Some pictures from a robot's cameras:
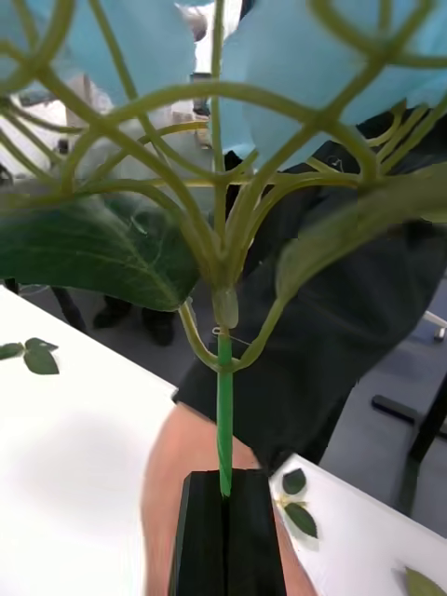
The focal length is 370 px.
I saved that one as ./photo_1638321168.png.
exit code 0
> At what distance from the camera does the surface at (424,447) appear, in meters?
1.300 m.
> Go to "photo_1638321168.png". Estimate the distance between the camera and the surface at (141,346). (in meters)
1.841 m.
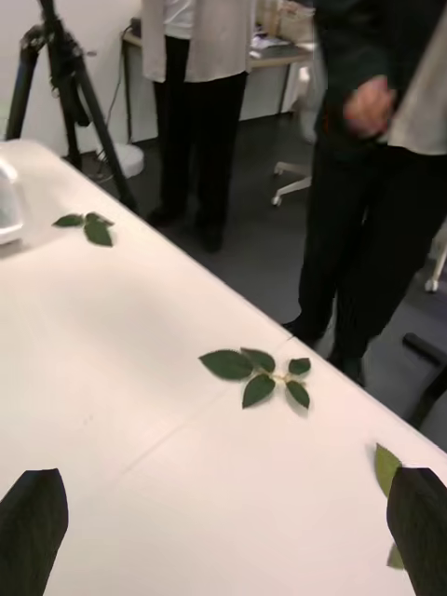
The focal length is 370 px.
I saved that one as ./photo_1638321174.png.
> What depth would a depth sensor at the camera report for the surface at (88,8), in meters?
2.020 m.
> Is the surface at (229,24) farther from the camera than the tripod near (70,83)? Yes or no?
Yes.
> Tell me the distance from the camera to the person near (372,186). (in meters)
0.950 m.
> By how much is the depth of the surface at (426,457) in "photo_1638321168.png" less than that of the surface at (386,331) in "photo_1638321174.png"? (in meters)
0.267 m.
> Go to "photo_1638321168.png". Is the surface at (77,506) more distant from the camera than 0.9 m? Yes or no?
No.
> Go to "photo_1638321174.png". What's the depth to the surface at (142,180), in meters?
2.390 m.
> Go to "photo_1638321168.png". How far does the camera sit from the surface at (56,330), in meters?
0.700 m.
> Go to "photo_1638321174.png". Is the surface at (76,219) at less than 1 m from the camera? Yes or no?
Yes.
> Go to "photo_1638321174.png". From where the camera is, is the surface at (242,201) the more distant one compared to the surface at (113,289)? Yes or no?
Yes.
